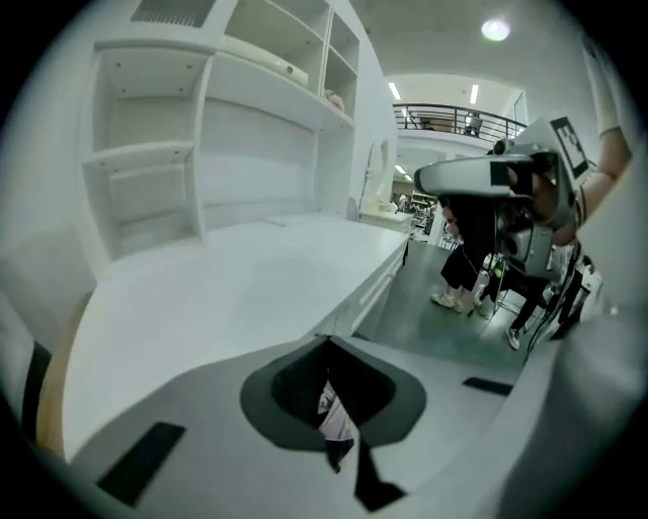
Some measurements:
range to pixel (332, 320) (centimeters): 20.9
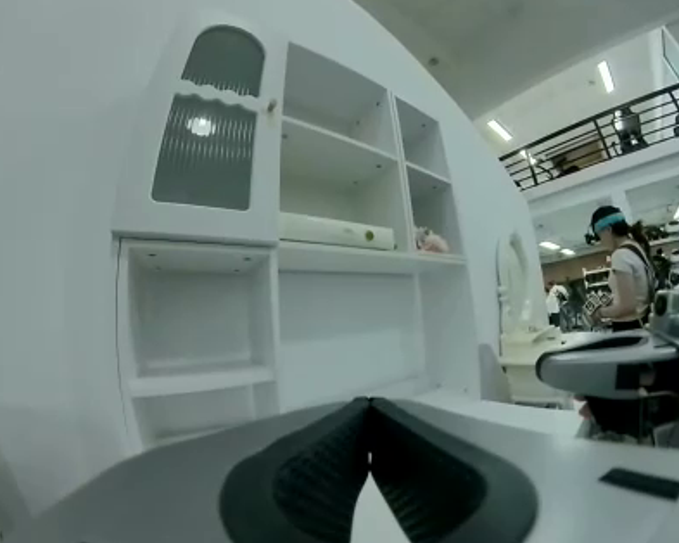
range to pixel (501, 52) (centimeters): 311.3
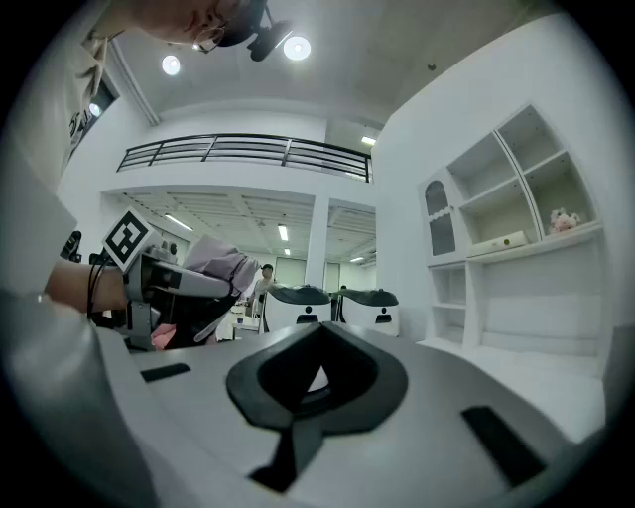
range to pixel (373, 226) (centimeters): 348.9
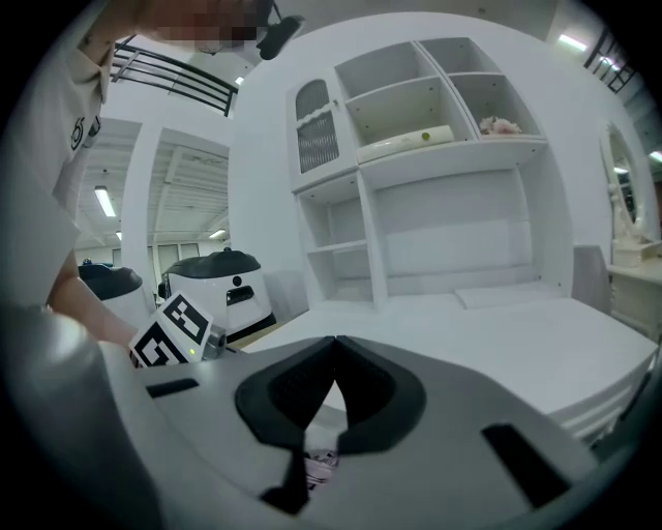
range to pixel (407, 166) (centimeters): 46.5
